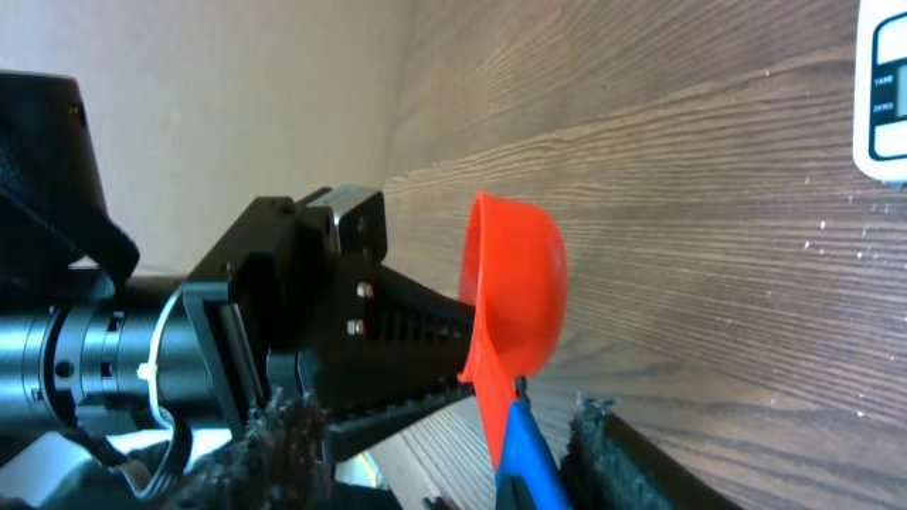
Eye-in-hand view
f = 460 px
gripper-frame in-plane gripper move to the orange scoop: Right by 1.9 centimetres, up by 1.1 centimetres.
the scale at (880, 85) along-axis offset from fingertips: 12.0 centimetres.
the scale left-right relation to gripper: Right.
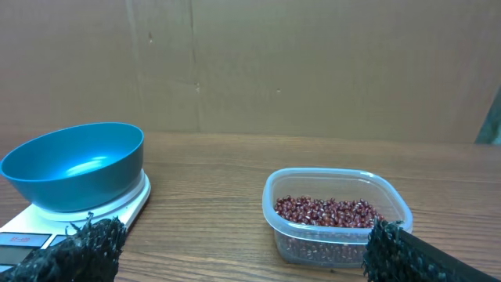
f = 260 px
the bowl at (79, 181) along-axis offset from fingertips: 16.9 centimetres.
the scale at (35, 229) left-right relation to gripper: Left.
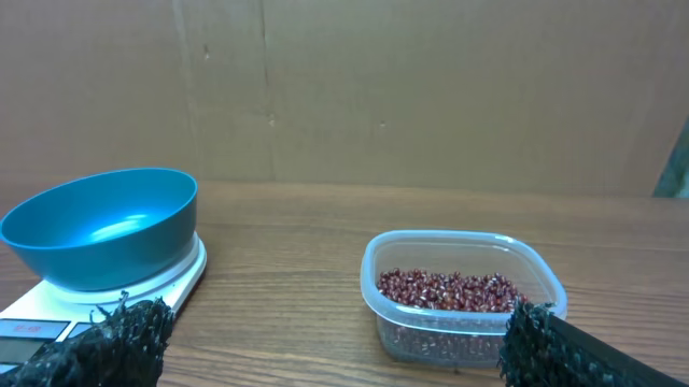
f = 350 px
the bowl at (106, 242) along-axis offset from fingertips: 16.9 centimetres.
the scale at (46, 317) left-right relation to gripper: Left.
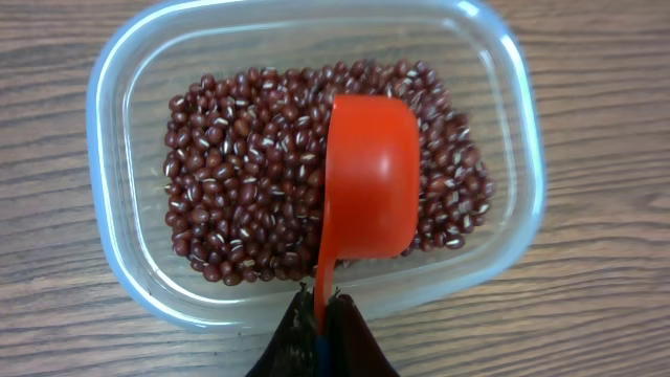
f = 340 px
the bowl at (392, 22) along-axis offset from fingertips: 15.3 centimetres.
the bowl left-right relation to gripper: Right.
